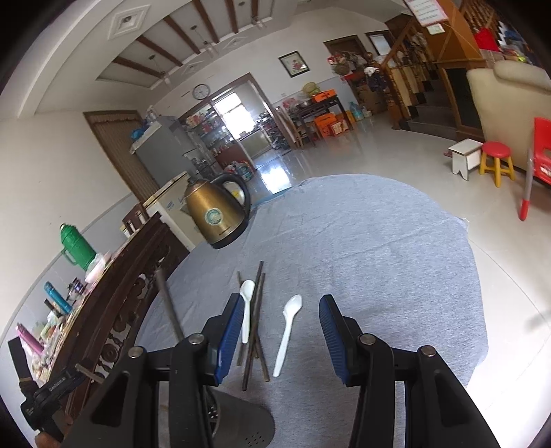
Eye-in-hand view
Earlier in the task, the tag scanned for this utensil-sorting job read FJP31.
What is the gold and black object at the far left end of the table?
It looks like a kettle or jug with a black handle.

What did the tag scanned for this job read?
The scanned tag read FJP31.

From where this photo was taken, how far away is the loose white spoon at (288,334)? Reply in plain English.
I'd estimate 1.0 feet.

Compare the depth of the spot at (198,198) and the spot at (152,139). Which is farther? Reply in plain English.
The spot at (152,139) is the more distant one.

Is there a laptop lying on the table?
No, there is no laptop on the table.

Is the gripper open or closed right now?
The gripper is open, with a gap between its black fingers.

